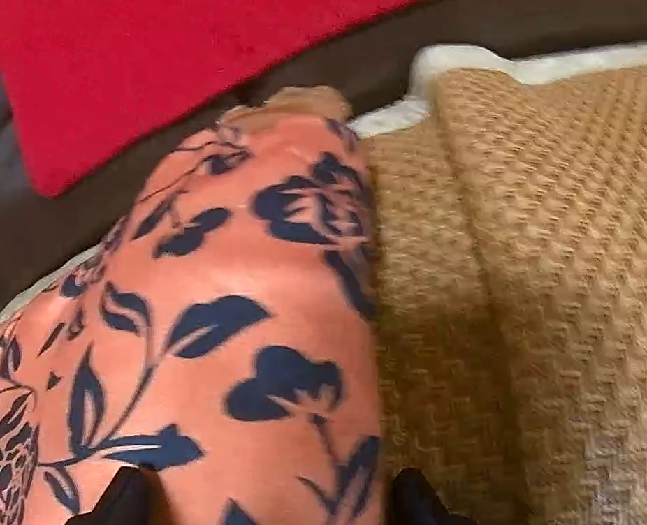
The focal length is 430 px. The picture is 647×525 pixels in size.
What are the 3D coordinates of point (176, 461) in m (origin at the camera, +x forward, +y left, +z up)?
(0.099, 0.038, -0.052)

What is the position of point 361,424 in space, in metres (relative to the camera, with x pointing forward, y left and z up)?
(0.113, -0.011, -0.044)

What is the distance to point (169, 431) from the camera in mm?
105

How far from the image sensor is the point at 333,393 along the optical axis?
115 millimetres

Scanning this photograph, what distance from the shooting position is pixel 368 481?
0.347ft

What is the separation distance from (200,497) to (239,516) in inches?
0.45

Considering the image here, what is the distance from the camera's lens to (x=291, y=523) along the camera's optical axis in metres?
0.092

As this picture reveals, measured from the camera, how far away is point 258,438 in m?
0.102

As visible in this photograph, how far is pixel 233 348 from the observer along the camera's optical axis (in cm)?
11.8

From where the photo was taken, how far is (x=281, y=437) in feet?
0.338

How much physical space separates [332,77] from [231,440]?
1.142ft

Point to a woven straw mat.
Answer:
(606, 284)

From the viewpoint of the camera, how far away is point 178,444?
10.2 centimetres
